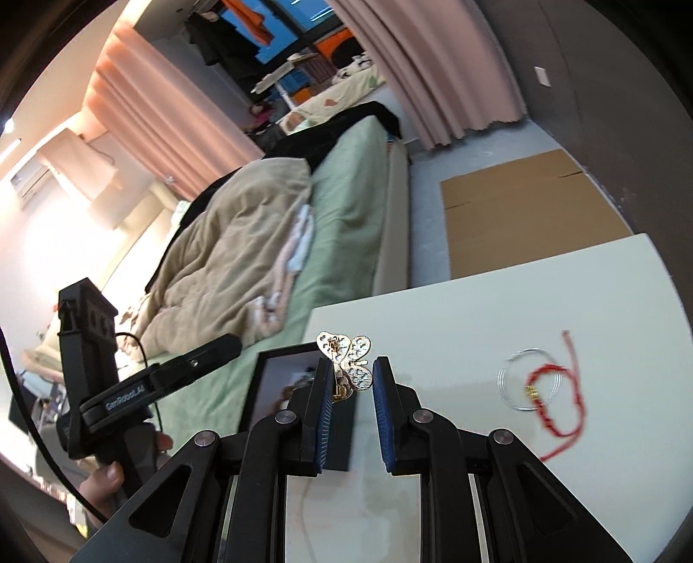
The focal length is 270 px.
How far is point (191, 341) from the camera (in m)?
0.448
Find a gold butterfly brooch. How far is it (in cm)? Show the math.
Pixel: (348, 364)
Edges: (341, 334), (357, 391)
Span in the image = sqrt((357 - 341)^2 + (391 - 334)^2) = 59 px
Real span ≈ 3.2 cm
Distance from the camera = focal length * real span / span in the image = 270 * 3.2 / 59 = 14.6 cm
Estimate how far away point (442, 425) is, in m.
0.073
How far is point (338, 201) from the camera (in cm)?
60.3
